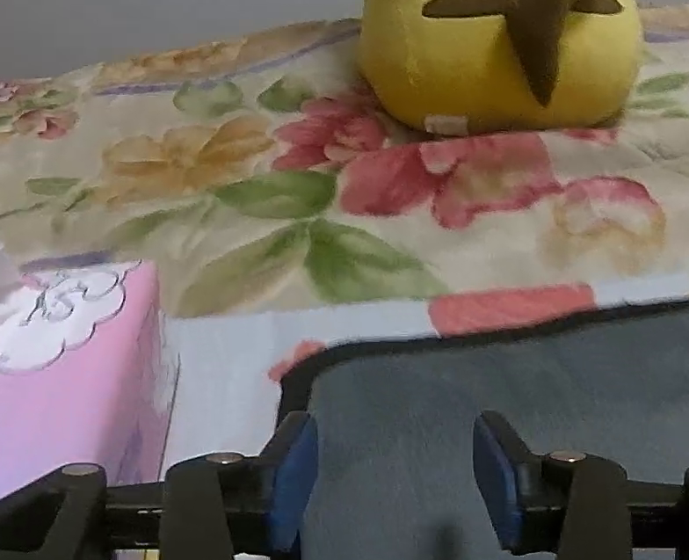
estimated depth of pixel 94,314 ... 21.2 cm.
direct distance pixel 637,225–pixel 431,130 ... 18.0 cm.
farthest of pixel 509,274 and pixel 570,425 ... Pixel 509,274.
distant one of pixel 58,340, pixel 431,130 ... Pixel 431,130.
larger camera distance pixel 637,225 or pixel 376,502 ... Pixel 637,225.
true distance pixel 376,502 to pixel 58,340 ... 11.4 cm.
